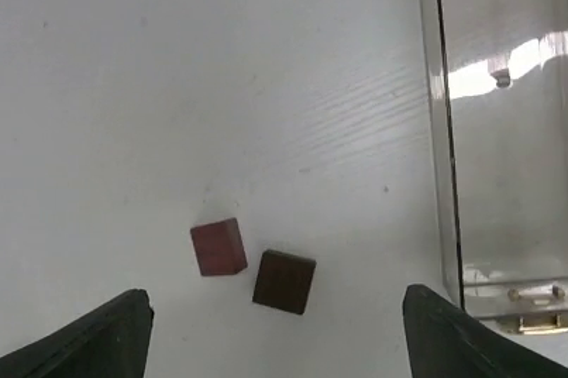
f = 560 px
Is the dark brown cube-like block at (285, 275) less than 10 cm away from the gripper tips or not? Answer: no
